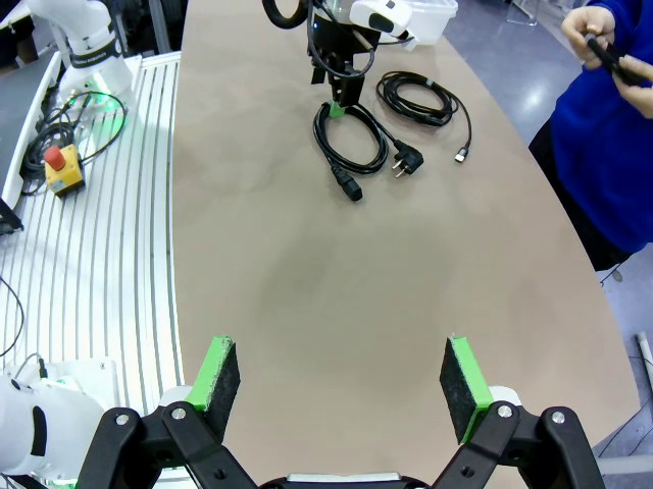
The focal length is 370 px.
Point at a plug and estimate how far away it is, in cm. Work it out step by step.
Position in the image: (409, 158)
Opposite edges: (394, 158), (423, 160)
Span in the image = sqrt((423 - 394)^2 + (160 - 158)^2) = 29 px
Physical span: about 4.1 cm
Depth = focal length * physical span / span in the image = 370 * 4.1 / 29 = 52.3 cm
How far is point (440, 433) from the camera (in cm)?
35.8
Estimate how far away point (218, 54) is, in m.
0.63
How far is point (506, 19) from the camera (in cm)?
289.5
